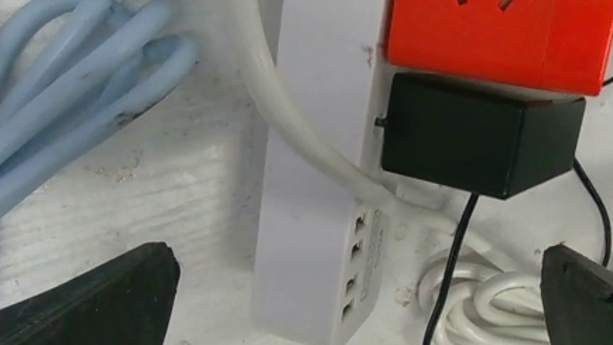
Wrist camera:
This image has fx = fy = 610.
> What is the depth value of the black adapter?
about 0.181 m
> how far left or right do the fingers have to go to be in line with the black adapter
right 0.036 m
